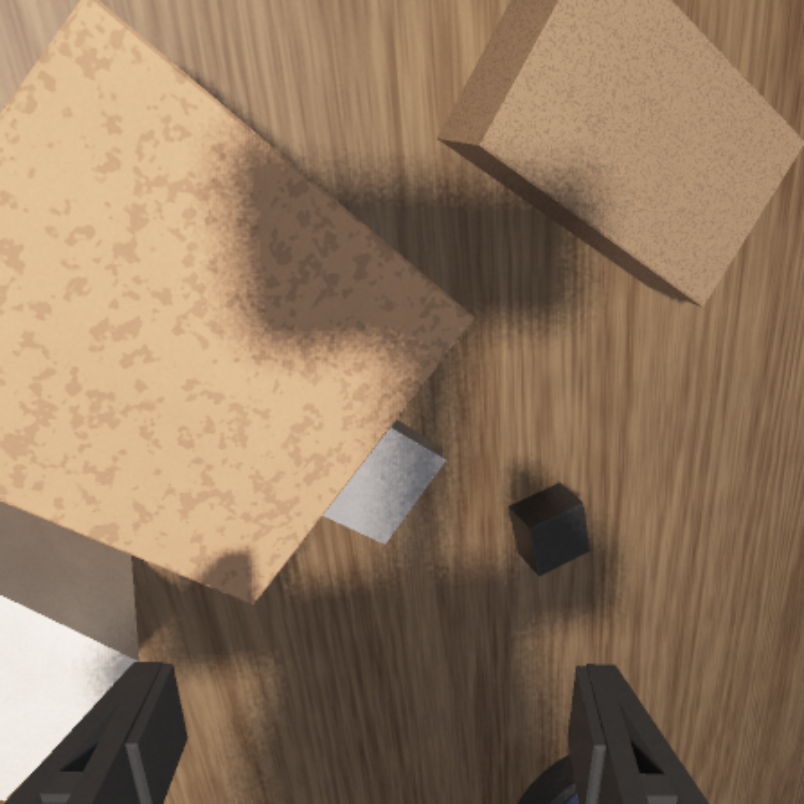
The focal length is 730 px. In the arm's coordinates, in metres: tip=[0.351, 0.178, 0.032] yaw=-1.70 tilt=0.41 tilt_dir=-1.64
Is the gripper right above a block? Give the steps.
Block: at (387, 484)
Going straight down, the gripper lands at: (282, 492)
Offset right in the image ≈ 0.052 m
Offset up in the image ≈ -0.047 m
Image right, in the arm's axes = (cos(yaw), sin(yaw)) = (cos(-1.70), sin(-1.70)) = (-0.129, -0.992)
Image up, in the arm's axes = (-sin(yaw), cos(yaw)) = (0.992, -0.129)
Move = offset right × image right + offset up × image up = 0.052 × (-0.129, -0.992) + (-0.047) × (0.992, -0.129) = (-0.053, -0.046) m
Target = tip + move = (0.351, 0.178) + (-0.053, -0.046) = (0.298, 0.132) m
Distance to move = √((-0.053)² + (-0.046)²) = 0.070 m
Lined up (within 0.02 m)? 0.070 ≥ 0.02, so no
